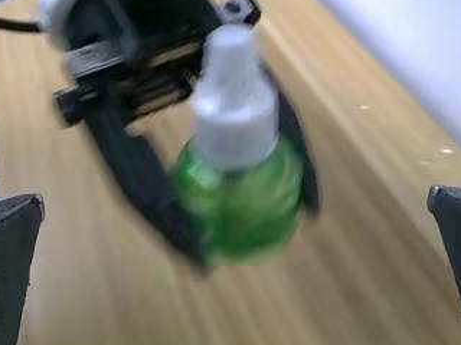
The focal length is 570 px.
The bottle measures three centimetres across.
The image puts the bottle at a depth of eighteen centimetres.
